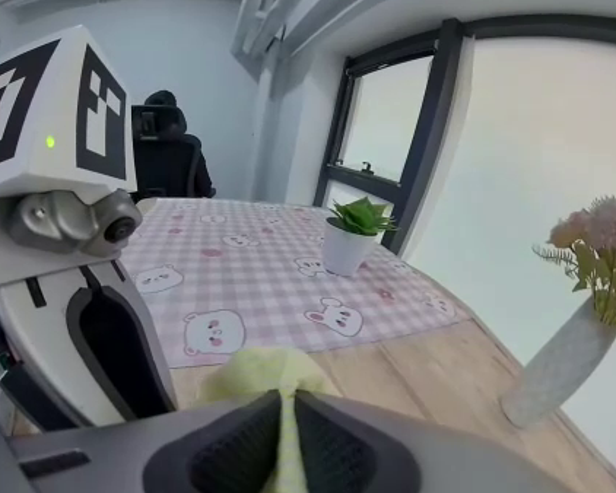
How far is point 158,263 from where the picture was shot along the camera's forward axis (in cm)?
35.2

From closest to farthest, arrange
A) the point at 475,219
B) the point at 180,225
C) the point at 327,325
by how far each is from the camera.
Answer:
the point at 327,325 → the point at 180,225 → the point at 475,219

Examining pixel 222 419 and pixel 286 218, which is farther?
pixel 286 218

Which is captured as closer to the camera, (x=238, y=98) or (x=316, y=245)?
(x=316, y=245)

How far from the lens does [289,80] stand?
186.8 centimetres

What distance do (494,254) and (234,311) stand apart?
939mm

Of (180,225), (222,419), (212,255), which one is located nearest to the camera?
(222,419)

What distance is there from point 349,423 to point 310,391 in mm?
38

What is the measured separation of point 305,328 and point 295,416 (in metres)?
0.197

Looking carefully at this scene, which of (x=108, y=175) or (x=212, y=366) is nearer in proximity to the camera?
(x=108, y=175)

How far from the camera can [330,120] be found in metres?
1.699

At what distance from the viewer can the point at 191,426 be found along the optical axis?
5.1cm

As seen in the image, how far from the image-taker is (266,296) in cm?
33.1

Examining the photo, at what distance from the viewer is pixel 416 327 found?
34.1cm

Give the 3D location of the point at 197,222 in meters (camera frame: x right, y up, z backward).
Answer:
(-0.302, 0.074, -0.570)

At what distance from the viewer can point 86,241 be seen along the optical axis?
7.5 centimetres

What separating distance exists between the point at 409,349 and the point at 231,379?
0.272m

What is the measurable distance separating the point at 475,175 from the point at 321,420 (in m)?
1.086

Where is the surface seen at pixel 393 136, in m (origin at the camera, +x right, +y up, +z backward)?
(0.506, 0.663, -1.247)

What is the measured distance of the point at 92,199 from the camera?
0.074 metres

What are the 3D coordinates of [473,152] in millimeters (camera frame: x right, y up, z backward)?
(704, 422, -820)

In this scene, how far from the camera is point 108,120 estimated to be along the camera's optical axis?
0.074 meters

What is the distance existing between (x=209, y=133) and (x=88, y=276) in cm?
241.4
